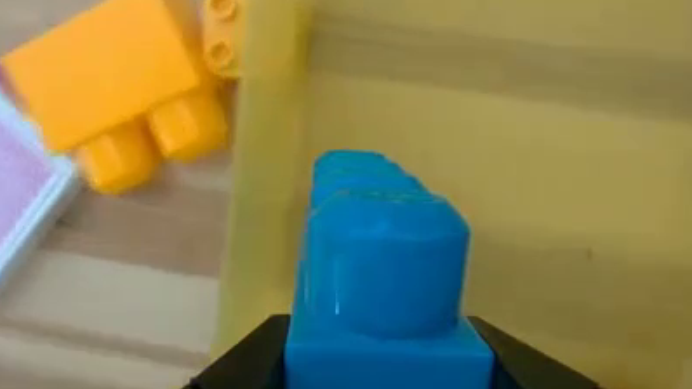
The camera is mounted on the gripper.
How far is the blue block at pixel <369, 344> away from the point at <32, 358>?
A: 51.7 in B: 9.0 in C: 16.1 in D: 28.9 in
B: 9.0 in
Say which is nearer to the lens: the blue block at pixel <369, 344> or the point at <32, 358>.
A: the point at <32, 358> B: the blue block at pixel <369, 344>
B: the blue block at pixel <369, 344>
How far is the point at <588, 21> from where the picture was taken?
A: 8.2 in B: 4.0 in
A: 8.2 in
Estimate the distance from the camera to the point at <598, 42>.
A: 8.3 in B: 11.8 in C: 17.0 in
A: 8.3 in
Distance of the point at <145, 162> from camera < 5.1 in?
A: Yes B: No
B: No
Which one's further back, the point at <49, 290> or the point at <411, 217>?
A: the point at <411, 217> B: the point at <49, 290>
B: the point at <49, 290>
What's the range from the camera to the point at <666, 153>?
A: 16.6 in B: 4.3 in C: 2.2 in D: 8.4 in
D: 8.4 in
